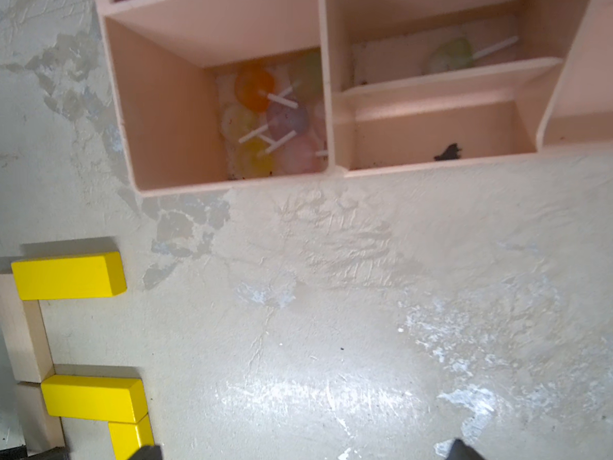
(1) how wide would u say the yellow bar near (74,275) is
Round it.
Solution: 3 cm.
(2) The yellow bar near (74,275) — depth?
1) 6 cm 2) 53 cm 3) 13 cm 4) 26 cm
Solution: 4
